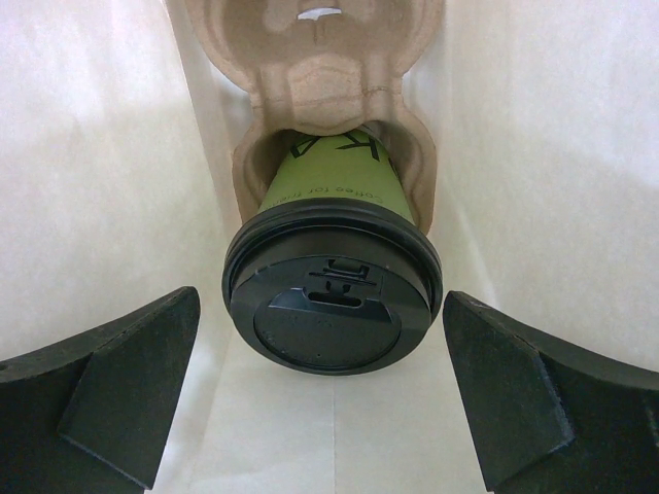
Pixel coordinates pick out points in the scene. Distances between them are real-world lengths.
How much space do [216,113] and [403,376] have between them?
0.173 m

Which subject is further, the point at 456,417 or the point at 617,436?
the point at 456,417

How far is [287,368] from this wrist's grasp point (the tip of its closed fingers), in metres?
0.070

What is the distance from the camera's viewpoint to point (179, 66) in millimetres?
212

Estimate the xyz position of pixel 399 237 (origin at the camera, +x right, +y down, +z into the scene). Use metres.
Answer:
(0.029, -0.003, 0.164)

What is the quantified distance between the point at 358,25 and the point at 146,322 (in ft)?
0.594

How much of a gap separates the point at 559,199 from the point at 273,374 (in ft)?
0.681

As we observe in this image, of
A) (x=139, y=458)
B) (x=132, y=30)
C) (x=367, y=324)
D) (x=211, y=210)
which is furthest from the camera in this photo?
(x=211, y=210)

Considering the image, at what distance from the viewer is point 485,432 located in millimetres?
109

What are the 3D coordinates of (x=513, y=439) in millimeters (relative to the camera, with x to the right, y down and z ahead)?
(44, 46, 94)

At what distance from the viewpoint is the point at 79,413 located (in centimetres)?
7.7

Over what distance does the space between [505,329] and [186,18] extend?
203mm

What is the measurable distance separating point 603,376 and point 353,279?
97 millimetres

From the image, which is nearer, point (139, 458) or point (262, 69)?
point (139, 458)

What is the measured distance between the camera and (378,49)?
215mm

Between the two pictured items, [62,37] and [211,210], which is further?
[211,210]

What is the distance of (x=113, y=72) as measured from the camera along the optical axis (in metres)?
0.215

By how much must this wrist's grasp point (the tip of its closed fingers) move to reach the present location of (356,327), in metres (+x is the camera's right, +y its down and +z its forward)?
(0.016, 0.017, 0.025)

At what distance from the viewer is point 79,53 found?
0.688ft

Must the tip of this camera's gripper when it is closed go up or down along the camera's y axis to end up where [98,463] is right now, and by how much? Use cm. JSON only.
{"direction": "down", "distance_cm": 2.7}

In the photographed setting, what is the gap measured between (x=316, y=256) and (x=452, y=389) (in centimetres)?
9.8

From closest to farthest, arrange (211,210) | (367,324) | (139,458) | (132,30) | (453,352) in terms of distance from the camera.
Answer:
(139,458) → (453,352) → (367,324) → (132,30) → (211,210)

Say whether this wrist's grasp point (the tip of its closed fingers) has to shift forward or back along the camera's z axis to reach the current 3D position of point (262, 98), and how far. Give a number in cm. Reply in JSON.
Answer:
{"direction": "forward", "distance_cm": 7.9}

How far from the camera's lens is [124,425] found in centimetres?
9.4

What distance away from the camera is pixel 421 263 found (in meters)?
0.168

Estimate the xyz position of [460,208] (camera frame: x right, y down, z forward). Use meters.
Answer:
(0.090, -0.025, 0.273)

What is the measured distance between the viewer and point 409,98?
0.757 feet
